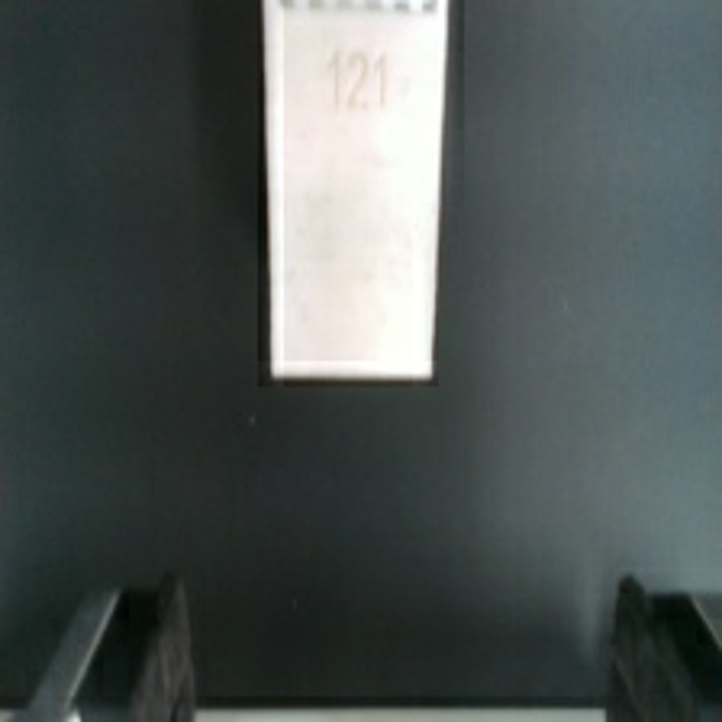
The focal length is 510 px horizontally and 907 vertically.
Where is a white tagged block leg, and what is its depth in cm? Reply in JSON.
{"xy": [356, 88], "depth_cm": 8.5}
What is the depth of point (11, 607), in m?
0.135
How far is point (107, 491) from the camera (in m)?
0.131
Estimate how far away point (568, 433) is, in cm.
13.7
